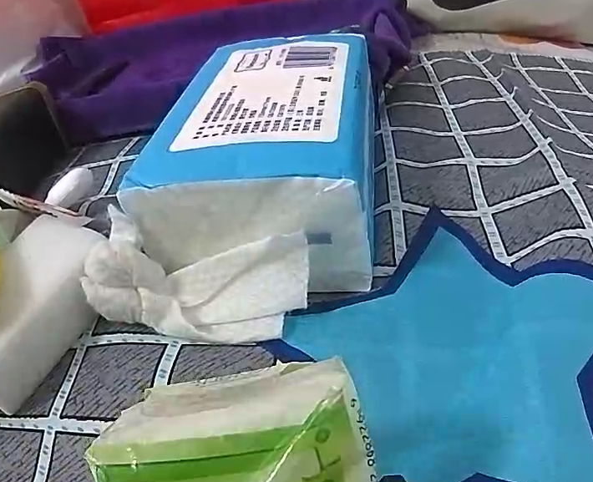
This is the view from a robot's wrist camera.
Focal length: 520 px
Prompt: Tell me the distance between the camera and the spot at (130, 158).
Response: 32.1 cm

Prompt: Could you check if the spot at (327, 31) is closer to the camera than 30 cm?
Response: no

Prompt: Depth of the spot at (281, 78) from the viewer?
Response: 23.0 cm

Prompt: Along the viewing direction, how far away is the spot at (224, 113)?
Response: 21.1 cm

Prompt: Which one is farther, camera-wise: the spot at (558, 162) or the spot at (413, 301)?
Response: the spot at (558, 162)

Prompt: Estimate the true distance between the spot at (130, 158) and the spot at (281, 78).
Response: 13.6 cm

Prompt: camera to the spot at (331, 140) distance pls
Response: 18.2 cm

